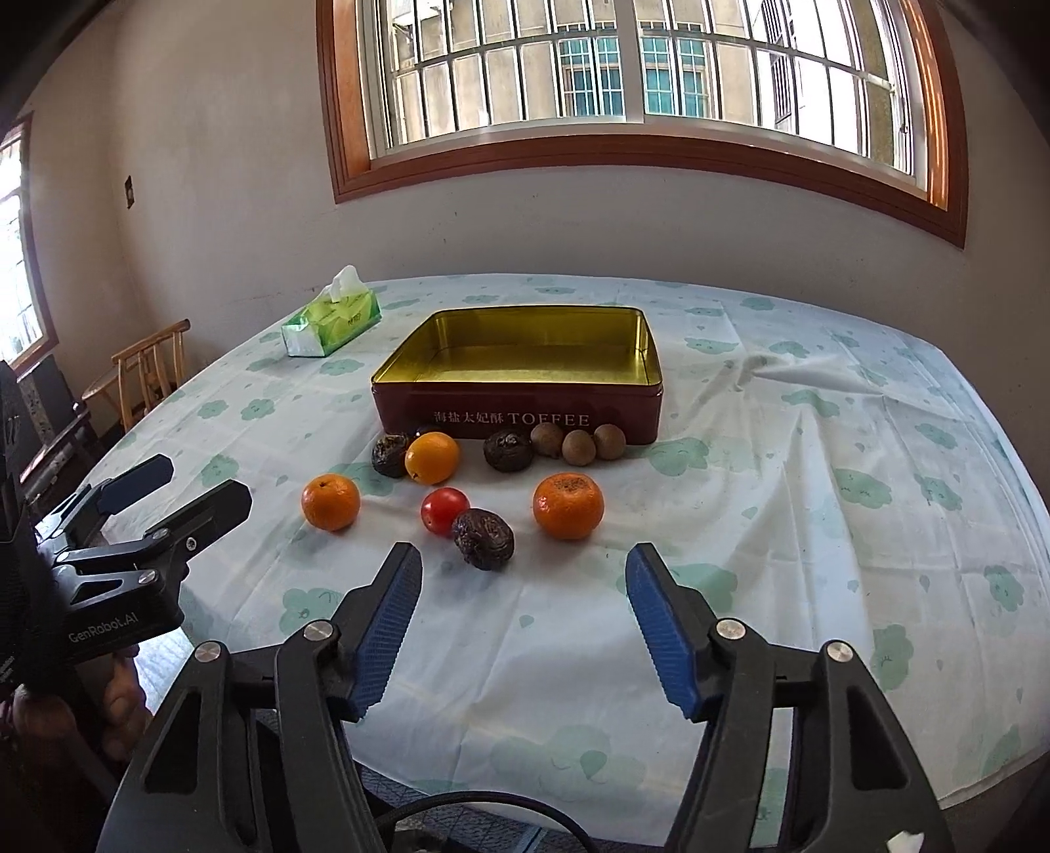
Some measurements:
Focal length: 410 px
Give your best guess for how wide the dark wrinkled fruit located at (x=483, y=537) is.
roughly 3.7 centimetres
please estimate depth for the dark wrinkled fruit located at (x=483, y=537)
21.5 centimetres.
How much distance lies between the red tomato located at (x=443, y=504) and the dark wrinkled fruit located at (x=483, y=537), point to point?
It comes to 3.8 centimetres.
